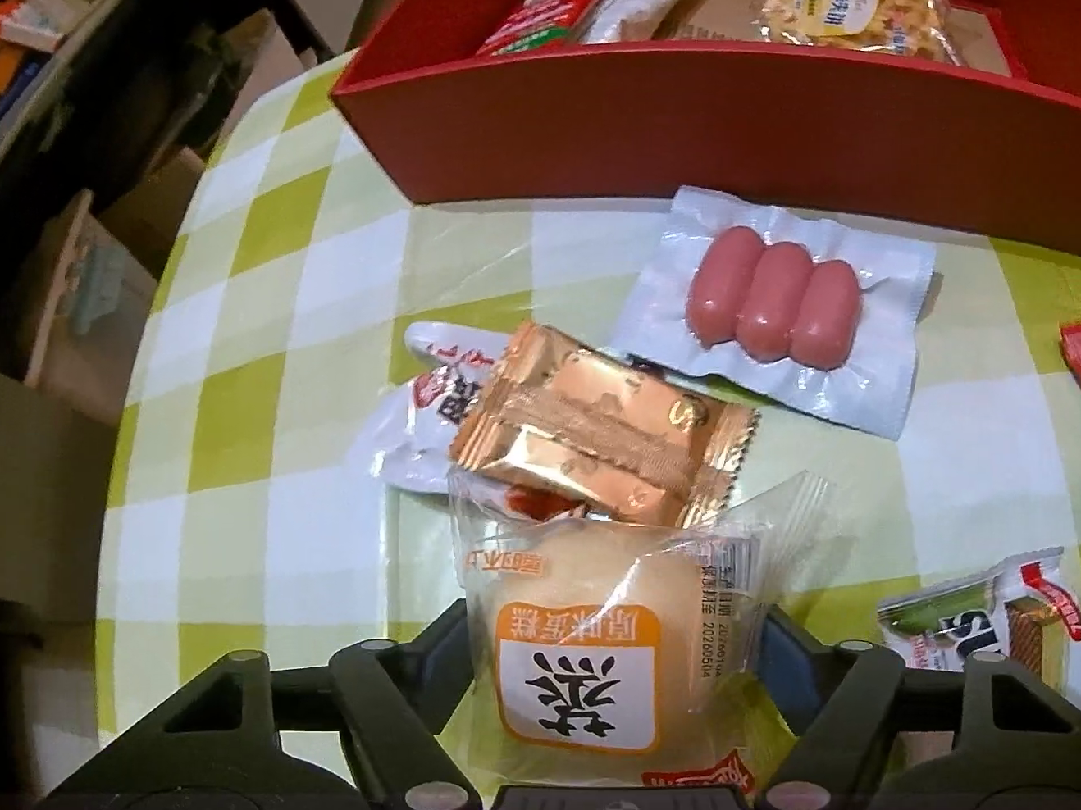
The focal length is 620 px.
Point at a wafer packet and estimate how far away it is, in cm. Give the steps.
Pixel: (561, 419)
Edges: (483, 388), (733, 481)
Size in the image = √((733 - 483)² + (481 - 388)²) = 267 px
Real size ≈ 7.7 cm
Distance = focal length · real size / size in the image = 620 · 7.7 / 267 = 17.9 cm
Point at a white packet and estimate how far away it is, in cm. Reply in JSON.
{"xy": [866, 397], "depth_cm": 16.7}
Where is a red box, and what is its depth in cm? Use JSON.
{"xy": [1053, 156], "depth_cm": 13.1}
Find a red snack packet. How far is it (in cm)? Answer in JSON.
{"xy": [551, 11], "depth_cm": 21.1}
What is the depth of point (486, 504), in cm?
17.0
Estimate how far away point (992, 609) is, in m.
0.14
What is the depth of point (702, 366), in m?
0.18
